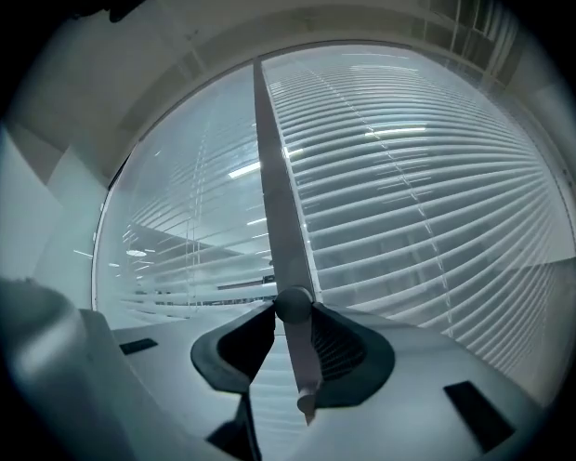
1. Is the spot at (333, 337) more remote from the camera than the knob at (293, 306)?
no
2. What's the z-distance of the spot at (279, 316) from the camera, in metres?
0.10 metres, roughly.
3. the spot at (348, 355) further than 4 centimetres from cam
yes
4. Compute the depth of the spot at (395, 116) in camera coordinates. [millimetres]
Roughly 172 millimetres from the viewpoint.
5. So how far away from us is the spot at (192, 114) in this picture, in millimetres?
About 357 millimetres.
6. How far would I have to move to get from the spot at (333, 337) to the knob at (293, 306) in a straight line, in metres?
roughly 0.04 metres
